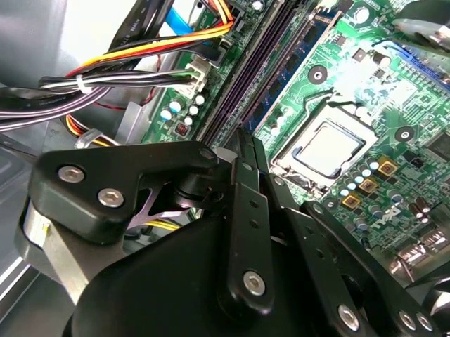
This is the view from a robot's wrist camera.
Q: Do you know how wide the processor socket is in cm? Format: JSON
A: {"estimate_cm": 5.9}
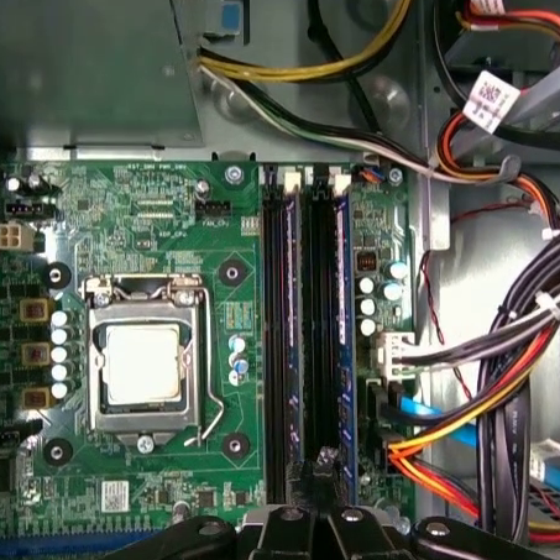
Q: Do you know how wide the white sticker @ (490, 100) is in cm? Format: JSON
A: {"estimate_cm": 1.3}
